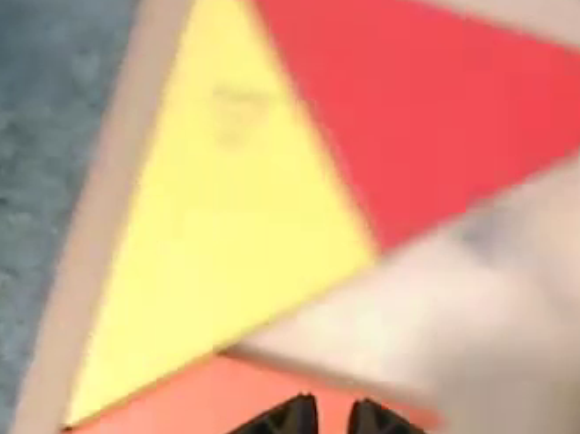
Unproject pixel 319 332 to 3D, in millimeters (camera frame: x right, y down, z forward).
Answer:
(6, 24, 161)

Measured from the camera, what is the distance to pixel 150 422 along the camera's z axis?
0.157 meters

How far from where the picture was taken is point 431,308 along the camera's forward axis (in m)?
0.161

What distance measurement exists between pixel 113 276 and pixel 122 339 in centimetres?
1.3

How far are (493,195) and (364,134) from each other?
0.028 metres

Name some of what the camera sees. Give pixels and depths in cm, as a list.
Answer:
- square wooden tray (116, 183): 16.0 cm

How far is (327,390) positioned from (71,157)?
7.2 centimetres

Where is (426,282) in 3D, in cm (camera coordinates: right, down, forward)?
(2.8, 1.3, 16.1)

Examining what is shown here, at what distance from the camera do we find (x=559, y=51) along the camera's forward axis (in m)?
0.156

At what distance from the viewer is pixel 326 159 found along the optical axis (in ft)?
0.516

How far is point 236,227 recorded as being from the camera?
158mm

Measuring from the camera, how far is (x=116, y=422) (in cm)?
15.8

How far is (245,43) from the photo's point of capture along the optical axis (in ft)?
0.527

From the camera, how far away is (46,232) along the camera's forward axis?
0.558 feet

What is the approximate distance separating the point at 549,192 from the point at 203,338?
0.076 meters
